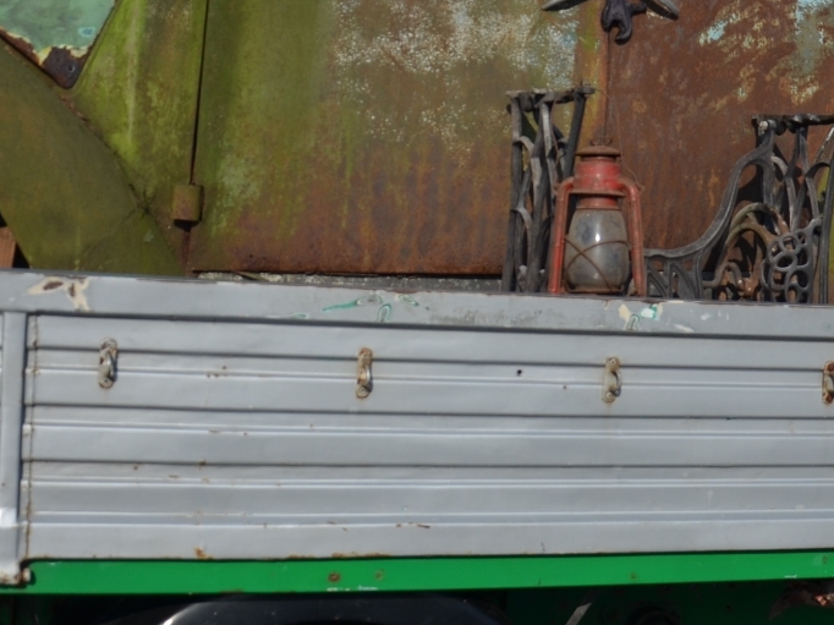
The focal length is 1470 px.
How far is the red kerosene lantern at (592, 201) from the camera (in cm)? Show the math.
Edges: (597, 145), (597, 293)
Physical size ~ 33.6 cm
Size in pixels = 293 - 145 = 148 px
Depth = focal length * physical size / size in pixels = 1470 * 33.6 / 148 = 333.7 cm
